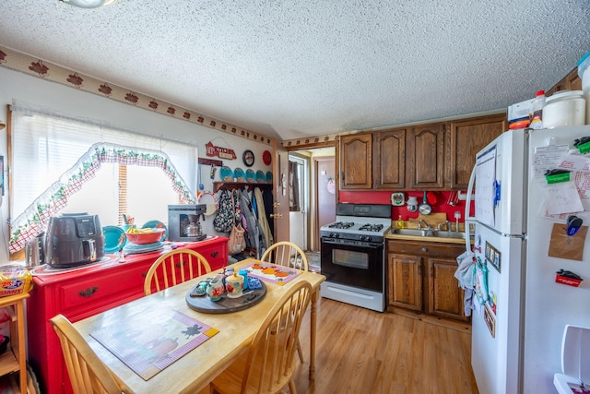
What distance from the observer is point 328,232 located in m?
2.80

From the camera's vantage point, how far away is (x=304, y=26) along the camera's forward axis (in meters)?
1.21

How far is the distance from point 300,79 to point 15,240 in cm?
217

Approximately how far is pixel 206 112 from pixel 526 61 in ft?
8.80

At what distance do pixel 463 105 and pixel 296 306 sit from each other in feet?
8.18

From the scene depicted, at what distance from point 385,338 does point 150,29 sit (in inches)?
111

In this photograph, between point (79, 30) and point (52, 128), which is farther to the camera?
point (52, 128)

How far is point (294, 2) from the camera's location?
1.06m

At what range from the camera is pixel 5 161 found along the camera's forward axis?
4.67 feet

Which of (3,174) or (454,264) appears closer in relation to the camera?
(3,174)

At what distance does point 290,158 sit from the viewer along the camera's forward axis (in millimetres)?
4480

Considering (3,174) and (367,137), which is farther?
(367,137)

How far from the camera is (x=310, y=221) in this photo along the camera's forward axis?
16.0 feet

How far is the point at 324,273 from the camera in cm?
285

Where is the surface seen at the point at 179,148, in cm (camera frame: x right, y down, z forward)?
(-119, -50, 239)

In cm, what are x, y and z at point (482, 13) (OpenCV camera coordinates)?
(90, -88, 112)

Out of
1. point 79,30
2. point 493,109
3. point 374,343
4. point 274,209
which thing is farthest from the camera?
point 274,209

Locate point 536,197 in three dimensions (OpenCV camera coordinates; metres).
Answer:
(0.97, 0.00, 0.93)

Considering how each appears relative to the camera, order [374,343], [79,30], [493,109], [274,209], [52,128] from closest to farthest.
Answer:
1. [79,30]
2. [52,128]
3. [374,343]
4. [493,109]
5. [274,209]

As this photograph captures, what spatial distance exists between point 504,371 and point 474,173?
3.69ft

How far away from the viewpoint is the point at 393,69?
5.36 feet

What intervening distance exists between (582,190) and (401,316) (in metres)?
2.07

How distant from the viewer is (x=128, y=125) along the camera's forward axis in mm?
2006
